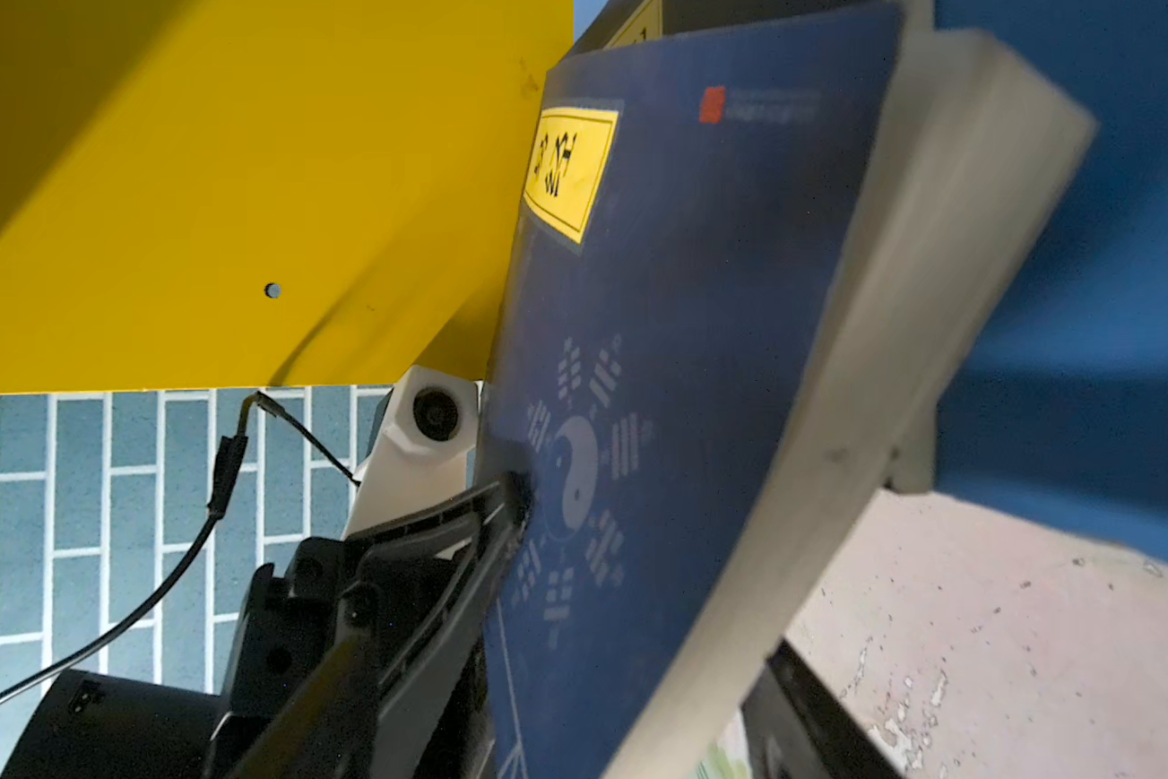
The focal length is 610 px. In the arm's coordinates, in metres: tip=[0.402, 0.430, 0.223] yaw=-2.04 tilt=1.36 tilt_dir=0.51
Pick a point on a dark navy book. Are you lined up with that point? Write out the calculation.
Dark navy book: at (705, 138)
Where the gripper would land, going straight down: (602, 647)
Error right in the picture ≈ 0.006 m
Error up in the picture ≈ 0.079 m
Picture right, in the arm's axes = (cos(yaw), sin(yaw)) = (cos(-2.04), sin(-2.04)) = (-0.452, -0.892)
Picture up, in the arm's axes = (-sin(yaw), cos(yaw)) = (0.892, -0.452)
Move = error right * picture right + error up * picture up = 0.006 * (-0.452, -0.892) + 0.079 * (0.892, -0.452) = (0.068, -0.041) m
Target = tip + move = (0.402, 0.430) + (0.068, -0.041) = (0.470, 0.389) m
Length of the move = sqrt(0.068^2 + (-0.041)^2) = 0.079 m
Lined up (within 0.02 m)? 0.079 >= 0.02, so no
